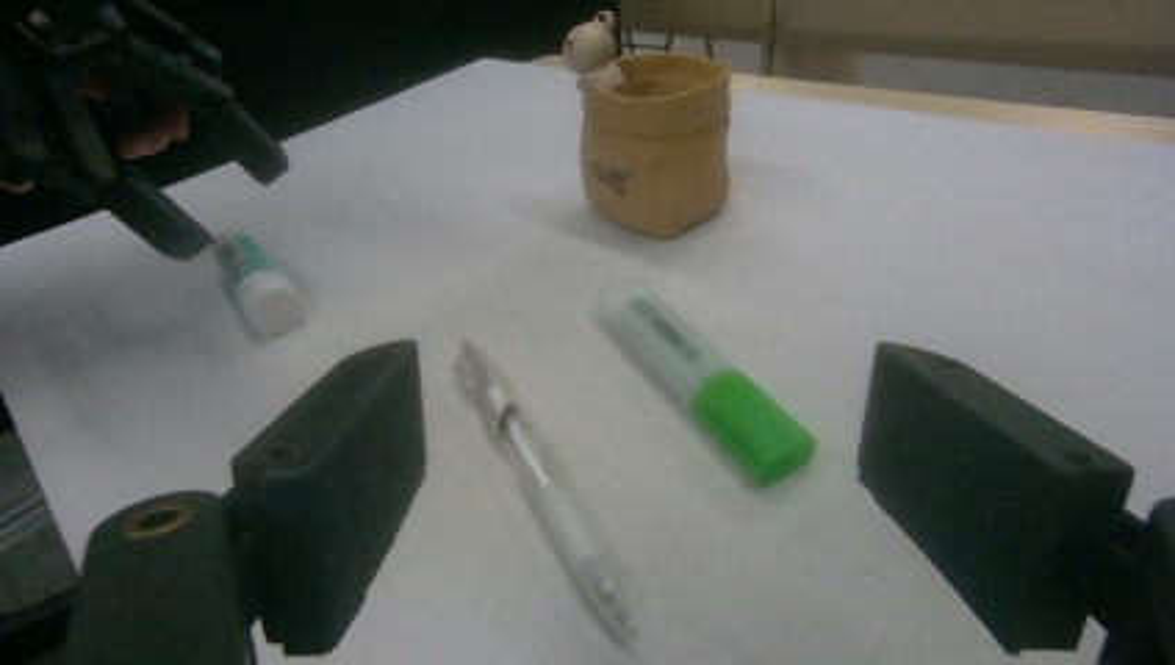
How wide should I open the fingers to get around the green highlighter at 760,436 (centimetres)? 2.2
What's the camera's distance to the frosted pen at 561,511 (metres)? 0.195
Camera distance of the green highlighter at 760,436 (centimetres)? 19.7
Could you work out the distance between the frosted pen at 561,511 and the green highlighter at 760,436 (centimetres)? 6.9
